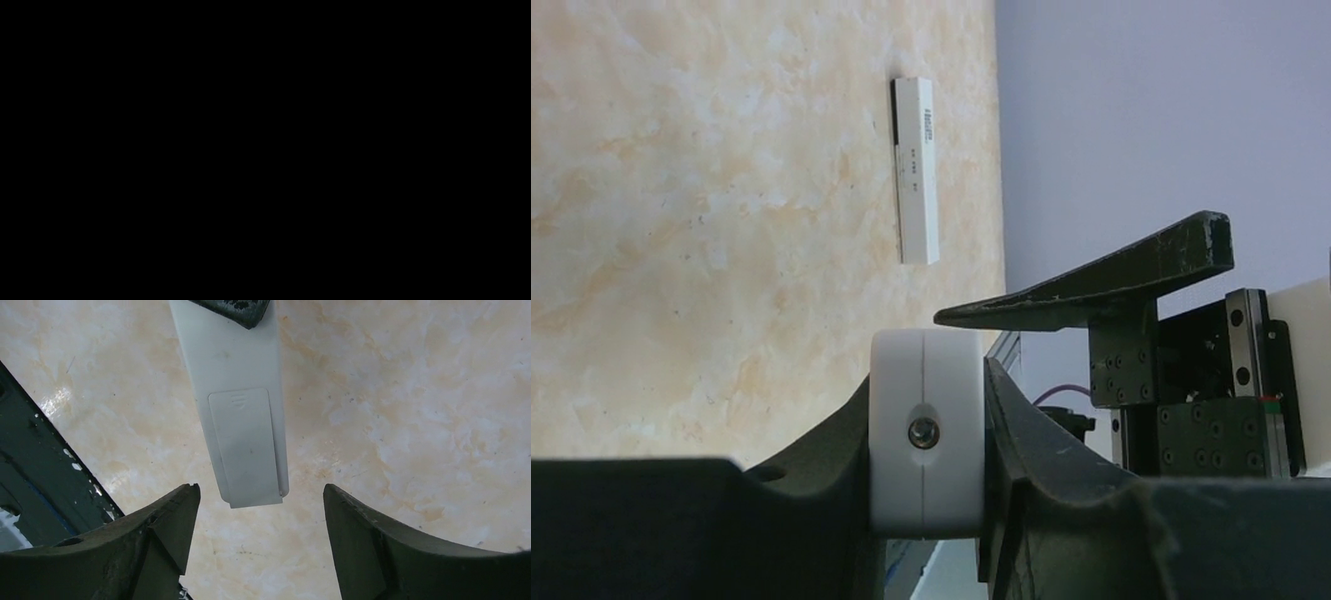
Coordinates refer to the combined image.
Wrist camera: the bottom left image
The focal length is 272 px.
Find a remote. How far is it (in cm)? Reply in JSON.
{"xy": [235, 362], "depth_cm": 9.8}
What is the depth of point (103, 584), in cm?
6.4
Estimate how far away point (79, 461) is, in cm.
28.4
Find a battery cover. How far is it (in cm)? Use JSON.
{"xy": [245, 450], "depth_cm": 11.9}
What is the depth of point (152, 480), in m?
0.282
